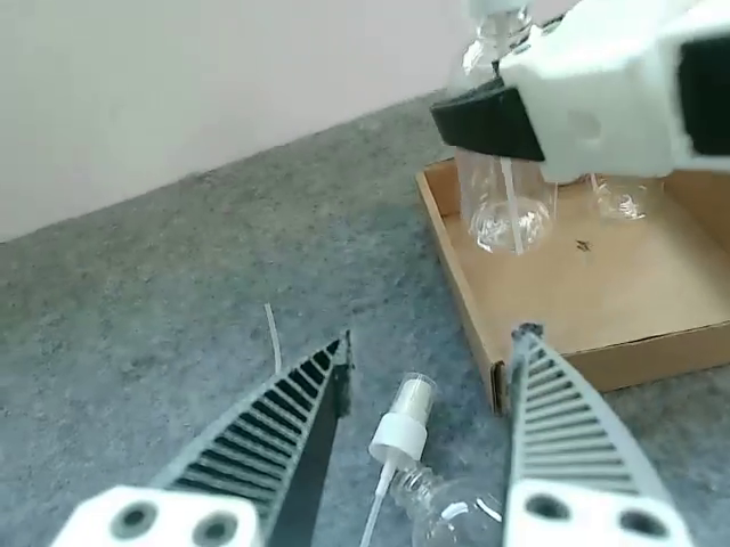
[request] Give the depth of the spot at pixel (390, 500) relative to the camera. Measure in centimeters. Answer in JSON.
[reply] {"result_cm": 22.4}
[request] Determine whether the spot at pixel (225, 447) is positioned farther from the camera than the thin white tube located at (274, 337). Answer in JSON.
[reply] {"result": false}
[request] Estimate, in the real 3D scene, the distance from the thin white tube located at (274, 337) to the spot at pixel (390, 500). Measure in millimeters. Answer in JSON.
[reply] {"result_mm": 118}
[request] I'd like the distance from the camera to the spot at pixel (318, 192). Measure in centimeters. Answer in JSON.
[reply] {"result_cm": 39.5}
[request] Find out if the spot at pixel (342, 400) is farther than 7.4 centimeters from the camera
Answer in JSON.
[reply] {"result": true}
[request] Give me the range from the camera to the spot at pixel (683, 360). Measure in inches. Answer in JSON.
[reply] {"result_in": 8.8}
